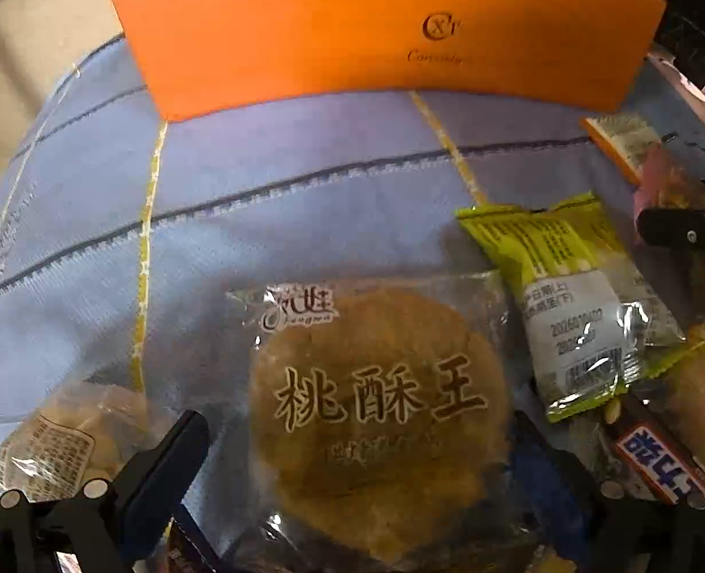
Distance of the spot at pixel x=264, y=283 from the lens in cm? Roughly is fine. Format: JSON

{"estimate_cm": 12}

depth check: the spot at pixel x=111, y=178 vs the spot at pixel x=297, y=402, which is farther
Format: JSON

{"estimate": "spot at pixel x=111, y=178"}

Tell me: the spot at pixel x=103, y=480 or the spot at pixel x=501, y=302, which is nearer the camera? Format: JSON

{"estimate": "spot at pixel x=103, y=480"}

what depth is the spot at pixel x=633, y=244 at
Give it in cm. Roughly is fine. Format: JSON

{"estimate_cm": 13}

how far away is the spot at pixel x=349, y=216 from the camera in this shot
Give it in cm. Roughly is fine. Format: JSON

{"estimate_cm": 13}

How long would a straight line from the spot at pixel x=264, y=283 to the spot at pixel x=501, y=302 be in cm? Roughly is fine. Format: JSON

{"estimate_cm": 8}

